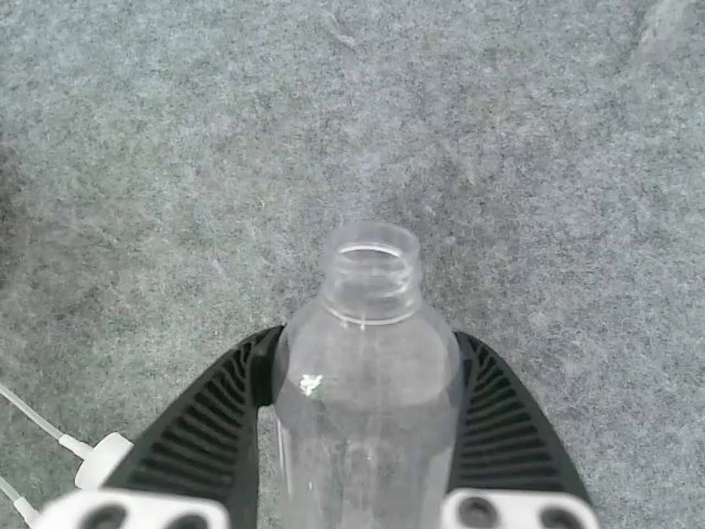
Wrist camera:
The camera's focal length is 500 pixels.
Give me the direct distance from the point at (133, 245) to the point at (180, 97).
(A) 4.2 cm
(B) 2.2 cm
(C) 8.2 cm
C
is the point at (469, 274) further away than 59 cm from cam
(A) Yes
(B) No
B
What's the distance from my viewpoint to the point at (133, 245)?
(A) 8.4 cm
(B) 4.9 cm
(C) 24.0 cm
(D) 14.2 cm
C
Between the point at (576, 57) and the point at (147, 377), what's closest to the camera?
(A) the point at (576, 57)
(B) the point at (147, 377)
B
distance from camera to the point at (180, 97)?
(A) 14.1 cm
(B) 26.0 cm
B
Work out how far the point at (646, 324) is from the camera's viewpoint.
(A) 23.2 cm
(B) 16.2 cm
A
